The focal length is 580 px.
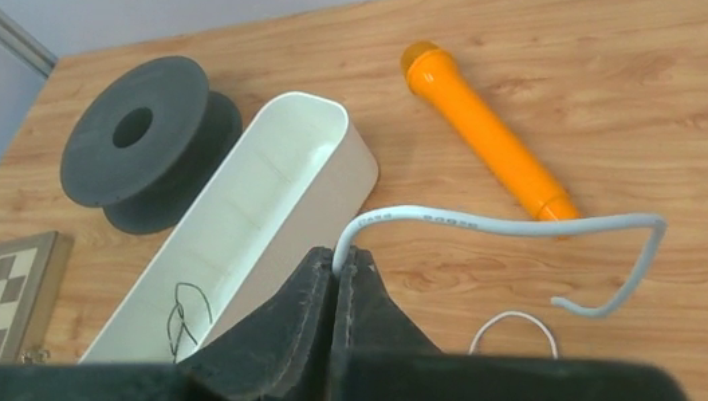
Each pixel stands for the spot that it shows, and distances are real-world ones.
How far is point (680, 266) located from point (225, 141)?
45.6 cm

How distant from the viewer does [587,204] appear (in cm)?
43.7

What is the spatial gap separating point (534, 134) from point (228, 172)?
0.268 m

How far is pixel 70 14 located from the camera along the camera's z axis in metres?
0.828

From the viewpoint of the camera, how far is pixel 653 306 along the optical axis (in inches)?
15.05

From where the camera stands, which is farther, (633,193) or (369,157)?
(369,157)

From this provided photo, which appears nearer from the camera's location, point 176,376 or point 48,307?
point 176,376

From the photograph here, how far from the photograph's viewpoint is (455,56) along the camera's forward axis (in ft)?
1.869

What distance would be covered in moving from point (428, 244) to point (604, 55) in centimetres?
22.7

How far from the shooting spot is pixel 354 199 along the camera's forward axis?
0.504 m

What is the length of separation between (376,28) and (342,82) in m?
0.077

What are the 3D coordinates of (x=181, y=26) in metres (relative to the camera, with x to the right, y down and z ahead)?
(-0.238, -0.241, 0.793)

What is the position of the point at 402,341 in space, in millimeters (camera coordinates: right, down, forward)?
(7, 21, 86)

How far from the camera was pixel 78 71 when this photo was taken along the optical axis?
882 mm

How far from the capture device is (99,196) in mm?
585

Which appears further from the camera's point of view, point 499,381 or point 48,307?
point 48,307

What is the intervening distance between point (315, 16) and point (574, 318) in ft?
1.544

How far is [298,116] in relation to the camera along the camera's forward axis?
538 mm

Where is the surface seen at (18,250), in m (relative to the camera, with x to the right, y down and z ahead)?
(-0.392, 0.058, 0.669)

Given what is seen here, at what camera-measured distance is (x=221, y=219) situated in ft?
1.721

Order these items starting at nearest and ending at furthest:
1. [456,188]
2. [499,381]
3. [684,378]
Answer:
1. [499,381]
2. [684,378]
3. [456,188]

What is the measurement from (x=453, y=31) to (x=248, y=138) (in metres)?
0.240

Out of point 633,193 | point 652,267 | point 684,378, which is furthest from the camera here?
point 633,193
